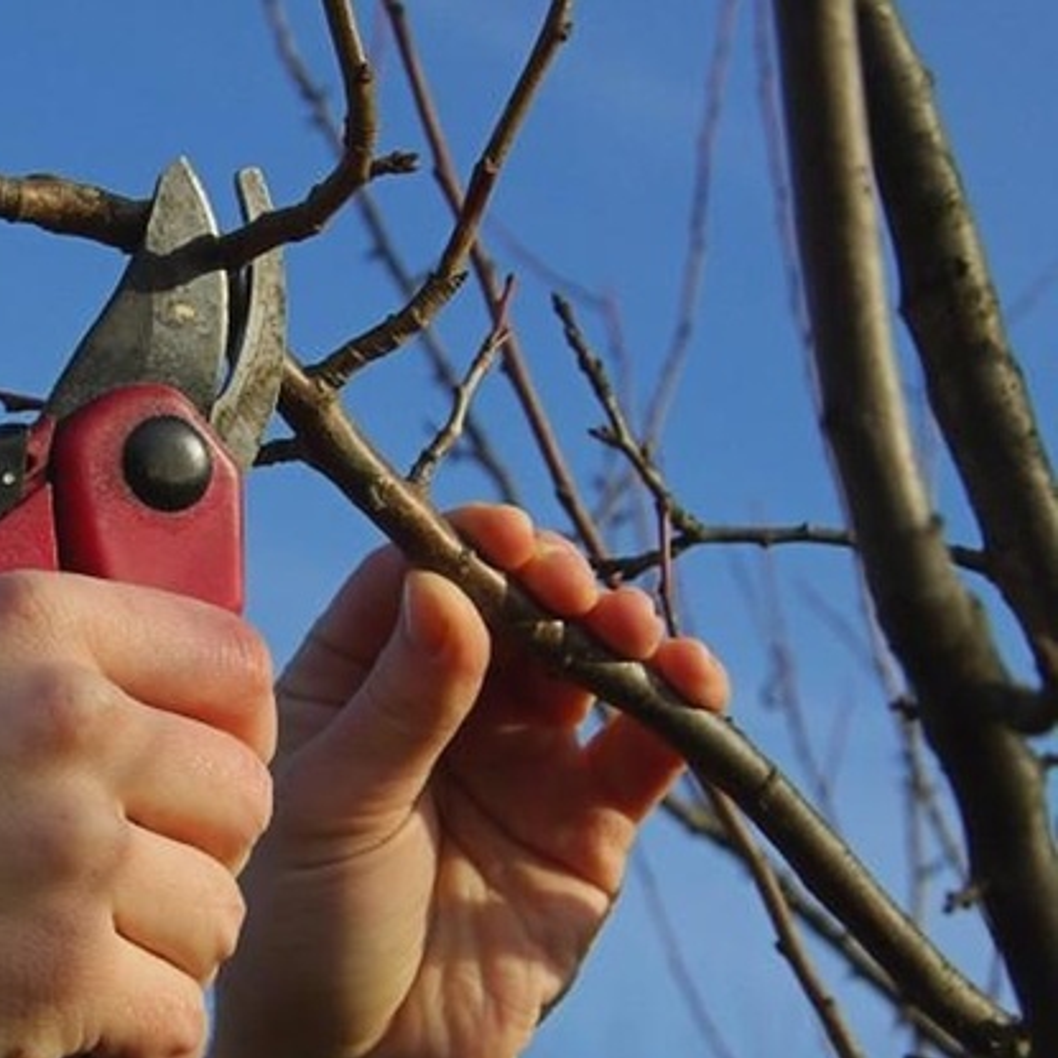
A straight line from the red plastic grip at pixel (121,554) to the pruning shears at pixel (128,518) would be 7 mm long.
